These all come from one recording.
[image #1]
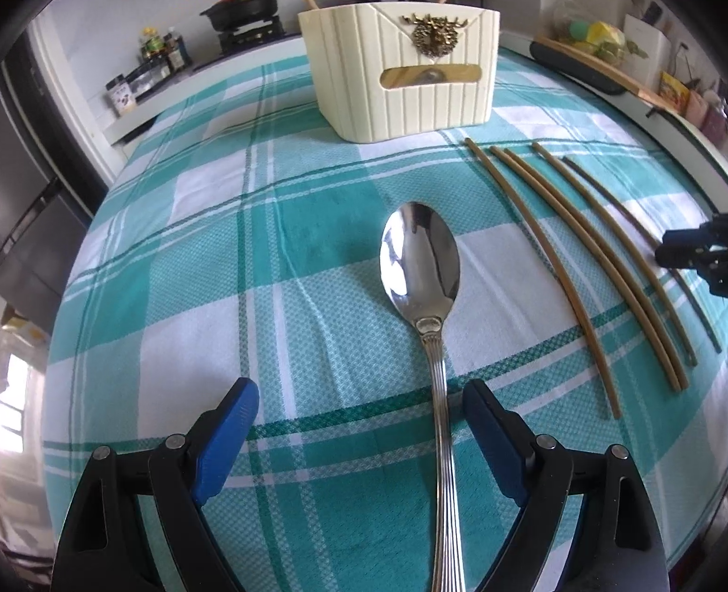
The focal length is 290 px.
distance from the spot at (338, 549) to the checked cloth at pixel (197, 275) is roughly 17.7 cm
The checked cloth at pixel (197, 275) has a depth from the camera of 17.0 cm.
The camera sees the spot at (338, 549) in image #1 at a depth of 8.5 cm.
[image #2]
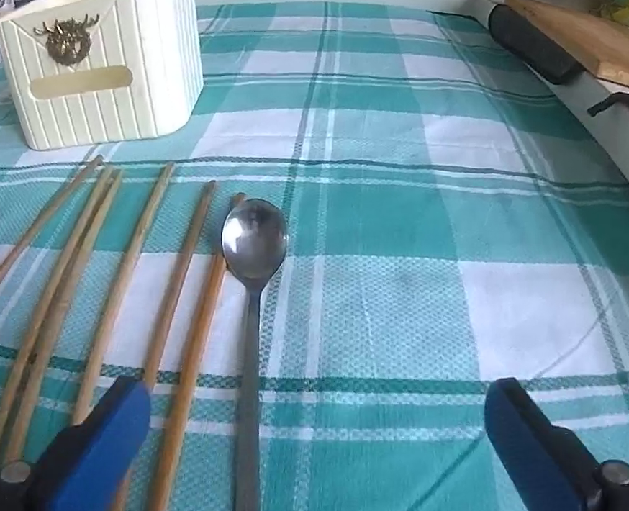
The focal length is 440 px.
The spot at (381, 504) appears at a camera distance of 14.4 cm.
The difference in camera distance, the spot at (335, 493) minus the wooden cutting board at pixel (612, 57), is -17.0 cm.
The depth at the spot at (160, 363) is 18.9 cm.
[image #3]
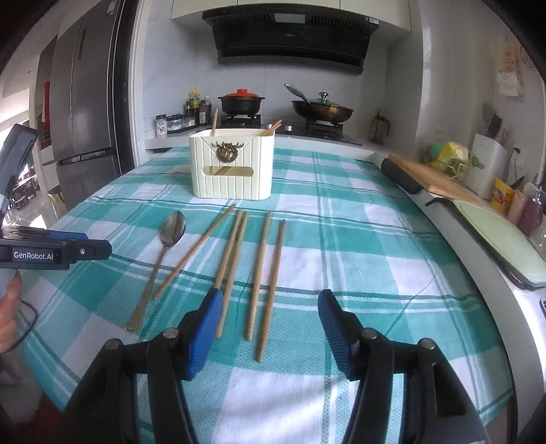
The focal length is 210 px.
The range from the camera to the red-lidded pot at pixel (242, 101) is 88.4 cm.
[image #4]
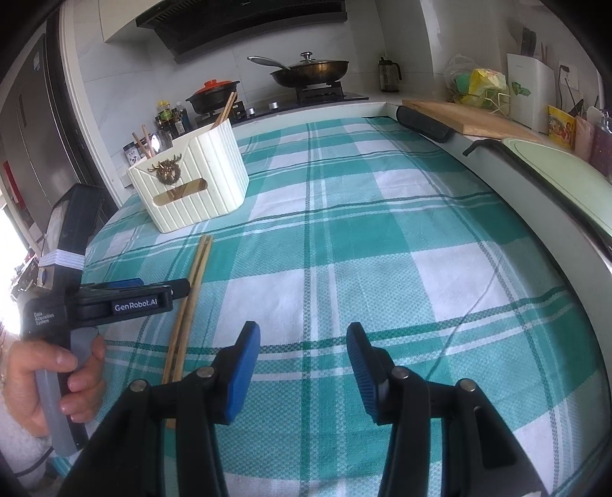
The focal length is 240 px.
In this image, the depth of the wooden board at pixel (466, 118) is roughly 28.2 cm.
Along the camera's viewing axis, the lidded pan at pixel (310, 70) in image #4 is 63.5 cm out.
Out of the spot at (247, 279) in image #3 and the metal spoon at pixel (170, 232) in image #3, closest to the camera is the spot at (247, 279) in image #3.
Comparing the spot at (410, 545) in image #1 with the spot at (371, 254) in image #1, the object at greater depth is the spot at (371, 254) in image #1.
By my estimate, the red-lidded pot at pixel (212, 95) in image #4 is 72.7 cm from the camera.
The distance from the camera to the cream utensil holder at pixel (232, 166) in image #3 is 36.5 cm.
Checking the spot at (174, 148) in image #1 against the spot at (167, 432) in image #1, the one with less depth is the spot at (167, 432) in image #1.
